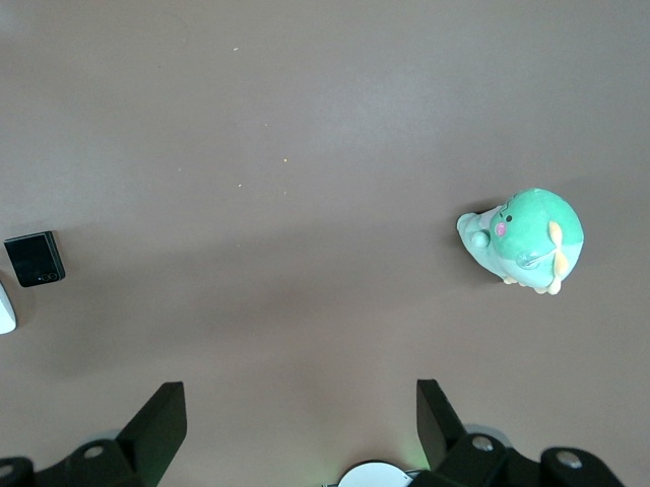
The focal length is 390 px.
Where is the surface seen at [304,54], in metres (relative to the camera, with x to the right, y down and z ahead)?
(-0.035, -0.285, 0.583)

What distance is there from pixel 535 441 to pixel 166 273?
0.72 metres

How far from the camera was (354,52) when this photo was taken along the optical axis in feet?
1.91

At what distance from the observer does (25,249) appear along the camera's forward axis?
2.082 ft

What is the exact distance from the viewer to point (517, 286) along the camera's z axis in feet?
2.12

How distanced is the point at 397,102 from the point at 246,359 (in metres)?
0.49

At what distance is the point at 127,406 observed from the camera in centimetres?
70.8

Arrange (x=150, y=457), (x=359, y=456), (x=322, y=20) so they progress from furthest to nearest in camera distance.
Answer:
(x=359, y=456) → (x=322, y=20) → (x=150, y=457)

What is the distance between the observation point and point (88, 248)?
0.65 meters

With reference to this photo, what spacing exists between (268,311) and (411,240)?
0.873ft

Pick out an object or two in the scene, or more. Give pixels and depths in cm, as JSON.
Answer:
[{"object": "phone", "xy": [36, 259], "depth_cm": 63.9}]

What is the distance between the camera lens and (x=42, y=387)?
2.305ft

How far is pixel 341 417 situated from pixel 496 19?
2.261 feet

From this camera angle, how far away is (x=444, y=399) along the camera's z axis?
130 mm

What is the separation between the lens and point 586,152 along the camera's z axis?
602 mm

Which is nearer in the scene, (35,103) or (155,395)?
(155,395)

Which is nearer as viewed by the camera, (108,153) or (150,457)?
(150,457)

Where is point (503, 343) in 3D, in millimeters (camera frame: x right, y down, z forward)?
(300, 168, 668)
